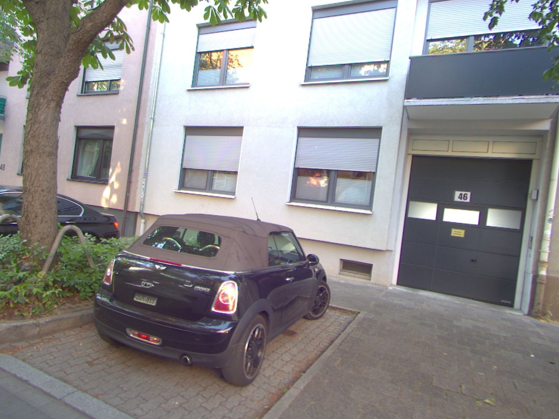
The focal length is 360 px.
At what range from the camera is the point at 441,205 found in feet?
27.4

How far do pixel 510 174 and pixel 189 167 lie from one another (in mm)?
8204

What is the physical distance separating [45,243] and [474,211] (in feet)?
26.8

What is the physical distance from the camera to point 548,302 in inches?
270

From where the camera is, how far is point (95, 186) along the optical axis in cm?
1220

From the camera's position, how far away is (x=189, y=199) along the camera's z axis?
10.5 metres

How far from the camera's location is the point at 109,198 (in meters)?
11.9

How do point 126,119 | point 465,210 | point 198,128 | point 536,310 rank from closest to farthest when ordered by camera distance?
point 536,310, point 465,210, point 198,128, point 126,119

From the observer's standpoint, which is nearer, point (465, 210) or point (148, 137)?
point (465, 210)

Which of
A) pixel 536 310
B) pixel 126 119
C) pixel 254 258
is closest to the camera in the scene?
pixel 254 258

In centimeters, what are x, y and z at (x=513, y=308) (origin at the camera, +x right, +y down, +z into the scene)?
(486, 200, 756)

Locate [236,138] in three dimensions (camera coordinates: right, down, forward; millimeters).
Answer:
(-1216, -1931, 10067)

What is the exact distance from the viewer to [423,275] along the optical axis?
8410 mm

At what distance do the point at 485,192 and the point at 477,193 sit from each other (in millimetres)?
170

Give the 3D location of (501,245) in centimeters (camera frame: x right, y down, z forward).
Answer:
(475, 75, 782)

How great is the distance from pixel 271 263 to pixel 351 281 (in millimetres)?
5053

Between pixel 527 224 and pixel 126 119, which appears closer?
pixel 527 224

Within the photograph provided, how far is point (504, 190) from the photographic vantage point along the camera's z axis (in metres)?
7.87

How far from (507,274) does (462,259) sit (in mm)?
878

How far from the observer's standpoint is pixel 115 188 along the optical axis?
463 inches

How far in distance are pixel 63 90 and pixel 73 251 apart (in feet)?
6.23

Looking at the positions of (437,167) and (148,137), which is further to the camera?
(148,137)

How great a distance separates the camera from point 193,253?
331cm
